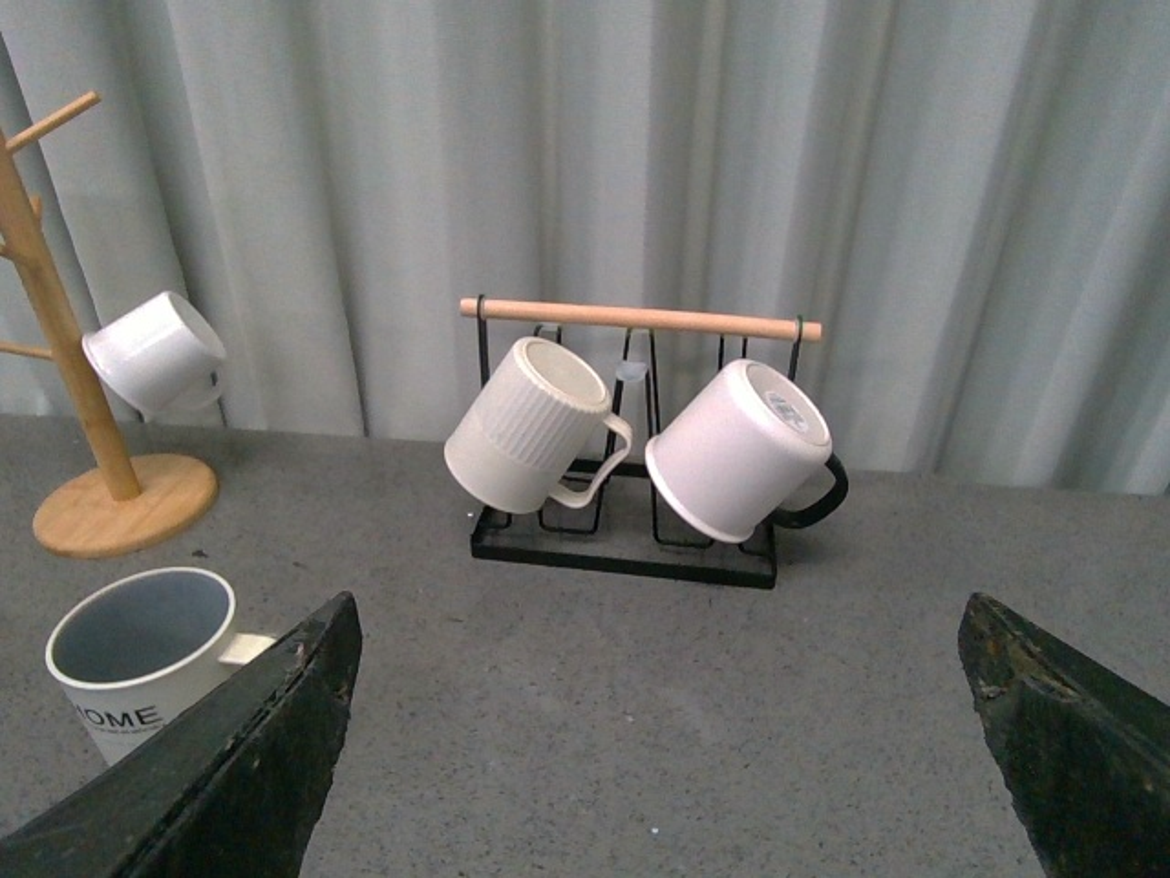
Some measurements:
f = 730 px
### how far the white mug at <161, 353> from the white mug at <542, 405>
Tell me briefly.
Around 287 mm, point to point.

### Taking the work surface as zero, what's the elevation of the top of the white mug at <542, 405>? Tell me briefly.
It reaches 164 mm.

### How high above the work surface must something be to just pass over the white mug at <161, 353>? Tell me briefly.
It reaches 170 mm.

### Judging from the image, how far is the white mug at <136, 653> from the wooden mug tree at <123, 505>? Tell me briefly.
I get 254 mm.

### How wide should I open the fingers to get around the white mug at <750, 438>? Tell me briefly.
roughly 111 mm

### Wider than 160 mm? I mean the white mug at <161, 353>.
no

